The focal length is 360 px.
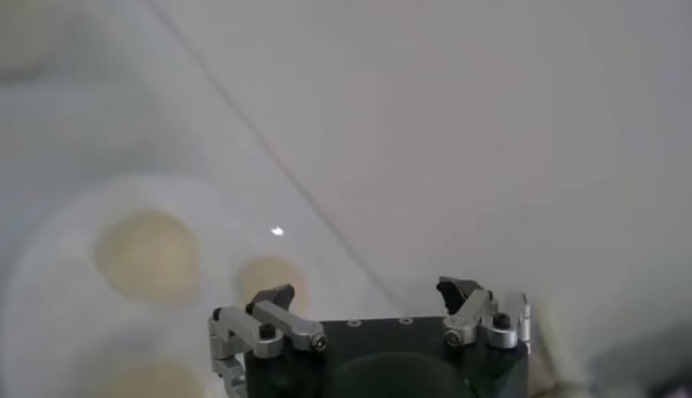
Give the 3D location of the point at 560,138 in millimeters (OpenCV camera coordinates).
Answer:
(288, -91, 483)

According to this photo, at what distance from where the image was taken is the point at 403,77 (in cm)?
51.7

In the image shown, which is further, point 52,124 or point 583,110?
point 583,110

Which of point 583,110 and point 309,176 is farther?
point 309,176

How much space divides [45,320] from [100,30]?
412mm

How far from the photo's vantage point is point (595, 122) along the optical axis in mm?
463

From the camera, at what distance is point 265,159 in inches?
23.65

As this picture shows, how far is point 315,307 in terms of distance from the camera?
1.476 ft

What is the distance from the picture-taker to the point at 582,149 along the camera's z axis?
0.479 meters

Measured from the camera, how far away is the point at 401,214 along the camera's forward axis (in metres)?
0.591

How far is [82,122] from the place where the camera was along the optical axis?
0.364m

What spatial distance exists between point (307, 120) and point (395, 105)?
0.147 metres

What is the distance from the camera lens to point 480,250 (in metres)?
0.570

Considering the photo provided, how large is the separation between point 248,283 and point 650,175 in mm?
530

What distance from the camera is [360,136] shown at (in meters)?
0.568

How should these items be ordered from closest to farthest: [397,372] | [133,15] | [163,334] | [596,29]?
[397,372]
[163,334]
[596,29]
[133,15]

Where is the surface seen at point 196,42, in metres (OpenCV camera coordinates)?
(-0.259, -0.275, 0.597)

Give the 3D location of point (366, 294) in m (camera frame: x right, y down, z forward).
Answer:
(0.028, 0.148, 0.595)

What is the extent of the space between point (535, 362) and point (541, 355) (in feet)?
0.051

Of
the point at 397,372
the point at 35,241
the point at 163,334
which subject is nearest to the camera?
the point at 397,372

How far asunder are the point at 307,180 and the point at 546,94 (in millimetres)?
382

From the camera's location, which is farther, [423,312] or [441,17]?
[423,312]

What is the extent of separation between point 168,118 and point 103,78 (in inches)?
3.20
